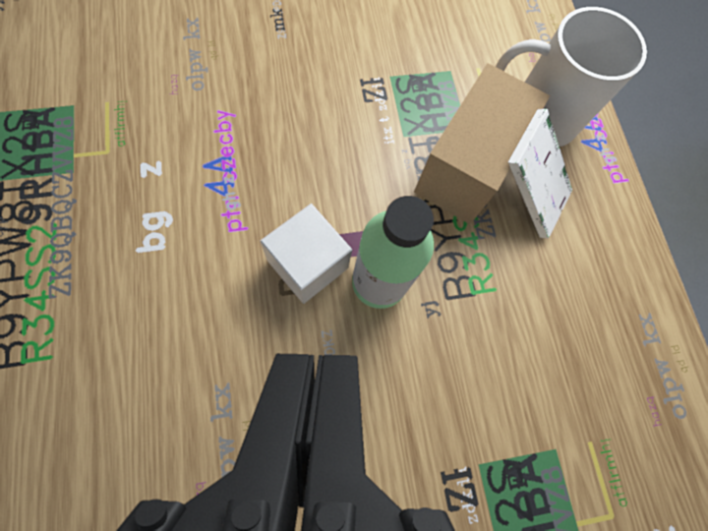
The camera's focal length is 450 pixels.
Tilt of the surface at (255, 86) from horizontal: 0 degrees
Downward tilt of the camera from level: 72 degrees
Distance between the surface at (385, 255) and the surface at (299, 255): 9cm
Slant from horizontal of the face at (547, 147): 48 degrees
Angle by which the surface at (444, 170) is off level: 90 degrees
